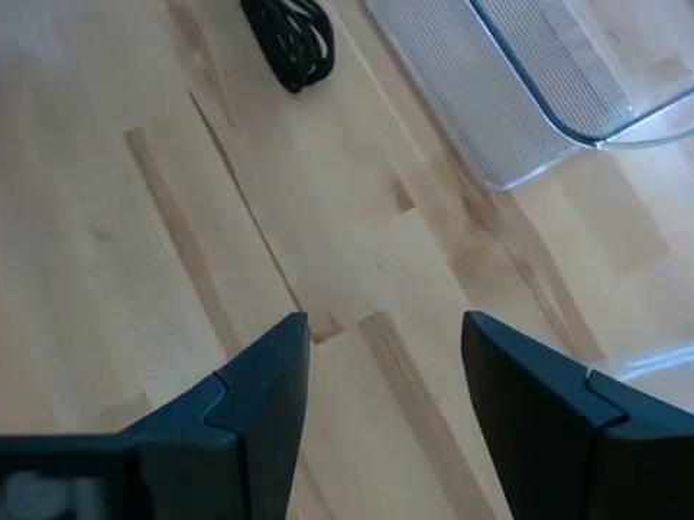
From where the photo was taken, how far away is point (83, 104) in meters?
0.267

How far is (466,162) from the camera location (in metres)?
0.282

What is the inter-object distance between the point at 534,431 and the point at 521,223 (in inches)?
8.71

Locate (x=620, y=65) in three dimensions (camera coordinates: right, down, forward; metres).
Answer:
(0.181, -0.128, 0.306)

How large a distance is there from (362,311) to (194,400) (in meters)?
0.195

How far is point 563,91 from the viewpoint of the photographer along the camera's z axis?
29.8 centimetres

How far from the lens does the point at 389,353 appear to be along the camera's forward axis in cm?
25.6

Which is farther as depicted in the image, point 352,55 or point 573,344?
point 352,55

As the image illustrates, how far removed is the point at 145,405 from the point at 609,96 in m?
0.331

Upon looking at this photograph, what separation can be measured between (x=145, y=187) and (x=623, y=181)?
28.5cm

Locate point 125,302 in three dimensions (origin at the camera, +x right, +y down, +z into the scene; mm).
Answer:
(-116, 22, 249)

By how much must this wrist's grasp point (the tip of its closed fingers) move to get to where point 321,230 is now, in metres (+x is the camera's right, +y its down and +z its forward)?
(-0.026, -0.035, 0.157)

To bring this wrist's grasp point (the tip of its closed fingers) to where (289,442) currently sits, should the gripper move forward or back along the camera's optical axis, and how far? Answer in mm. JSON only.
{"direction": "back", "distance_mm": 24}

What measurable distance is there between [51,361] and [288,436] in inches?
8.29

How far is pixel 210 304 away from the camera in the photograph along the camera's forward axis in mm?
253

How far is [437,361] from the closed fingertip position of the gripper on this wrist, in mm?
157

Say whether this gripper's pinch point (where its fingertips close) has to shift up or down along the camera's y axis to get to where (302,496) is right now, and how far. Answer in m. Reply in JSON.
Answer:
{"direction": "down", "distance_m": 0.101}

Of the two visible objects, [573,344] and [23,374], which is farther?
[573,344]

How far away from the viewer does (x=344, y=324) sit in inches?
10.12

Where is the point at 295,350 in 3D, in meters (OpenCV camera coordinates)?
(-0.009, 0.016, 0.086)

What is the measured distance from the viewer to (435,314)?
263mm

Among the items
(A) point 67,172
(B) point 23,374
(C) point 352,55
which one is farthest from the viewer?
(C) point 352,55

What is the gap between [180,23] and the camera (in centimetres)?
28.2

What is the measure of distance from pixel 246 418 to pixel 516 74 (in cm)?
29.8

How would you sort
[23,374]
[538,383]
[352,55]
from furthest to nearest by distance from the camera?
1. [352,55]
2. [23,374]
3. [538,383]

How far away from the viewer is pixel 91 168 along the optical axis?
261 millimetres

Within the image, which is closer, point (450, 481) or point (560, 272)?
point (450, 481)
